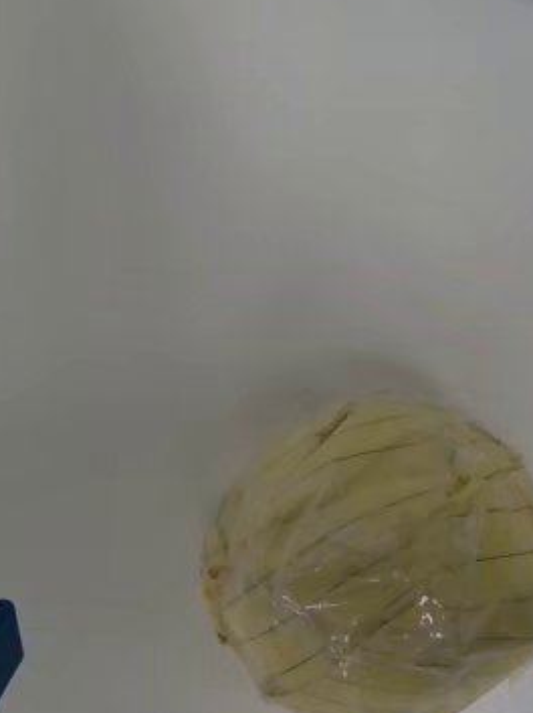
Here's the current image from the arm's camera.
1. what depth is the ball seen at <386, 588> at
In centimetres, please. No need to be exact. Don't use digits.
thirteen centimetres
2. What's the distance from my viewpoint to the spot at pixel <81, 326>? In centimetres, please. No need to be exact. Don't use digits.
twenty centimetres
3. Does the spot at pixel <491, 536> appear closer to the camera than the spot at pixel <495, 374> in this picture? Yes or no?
yes
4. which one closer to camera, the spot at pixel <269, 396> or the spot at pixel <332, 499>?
the spot at pixel <332, 499>
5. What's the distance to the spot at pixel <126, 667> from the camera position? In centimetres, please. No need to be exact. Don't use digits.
nineteen centimetres
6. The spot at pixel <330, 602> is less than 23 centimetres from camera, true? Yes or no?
yes
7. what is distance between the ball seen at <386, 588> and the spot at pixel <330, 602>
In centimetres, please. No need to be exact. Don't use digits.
one centimetre
